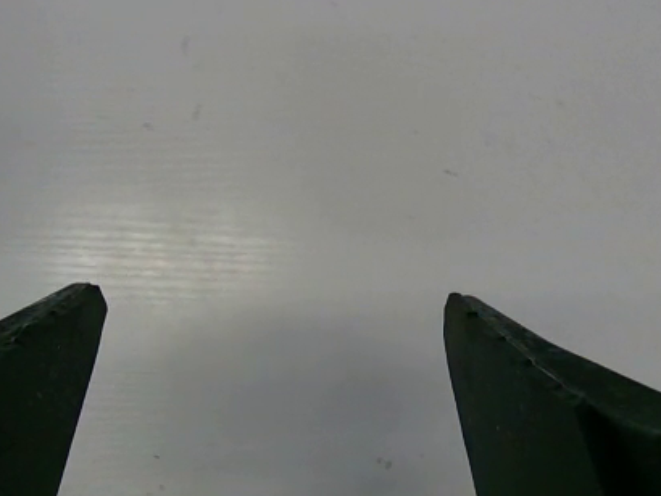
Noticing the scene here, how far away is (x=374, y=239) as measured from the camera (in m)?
0.35

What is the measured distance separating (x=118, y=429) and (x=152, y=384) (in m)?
0.03

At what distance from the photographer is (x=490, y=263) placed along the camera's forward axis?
35.4cm

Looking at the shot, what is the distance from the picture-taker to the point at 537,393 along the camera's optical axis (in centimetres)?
9.4

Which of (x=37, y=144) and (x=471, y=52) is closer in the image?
(x=37, y=144)

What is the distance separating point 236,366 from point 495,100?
0.678ft

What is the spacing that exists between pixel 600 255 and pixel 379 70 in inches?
6.36

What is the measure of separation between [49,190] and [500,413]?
0.936ft

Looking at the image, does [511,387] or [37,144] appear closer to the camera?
[511,387]

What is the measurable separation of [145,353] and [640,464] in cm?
29.1

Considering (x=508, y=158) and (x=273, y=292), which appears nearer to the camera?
(x=273, y=292)

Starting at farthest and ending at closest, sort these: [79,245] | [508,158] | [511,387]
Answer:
[508,158], [79,245], [511,387]

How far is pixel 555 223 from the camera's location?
361 mm

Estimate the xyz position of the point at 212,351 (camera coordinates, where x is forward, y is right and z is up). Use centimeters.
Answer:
(33.0, -6.2, -5.4)

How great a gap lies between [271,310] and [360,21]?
169 millimetres

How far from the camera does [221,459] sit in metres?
0.33

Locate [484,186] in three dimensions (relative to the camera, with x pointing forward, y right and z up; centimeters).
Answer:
(35.7, 8.5, 3.5)

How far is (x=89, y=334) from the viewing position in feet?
0.47

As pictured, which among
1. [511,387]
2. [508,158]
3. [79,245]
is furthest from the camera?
[508,158]

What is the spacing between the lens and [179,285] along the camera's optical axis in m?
0.33

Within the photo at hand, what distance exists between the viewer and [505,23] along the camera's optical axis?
1.206 feet

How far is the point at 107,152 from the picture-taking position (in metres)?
0.33

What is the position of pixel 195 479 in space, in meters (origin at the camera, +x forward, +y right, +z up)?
(0.324, -0.069, -0.119)
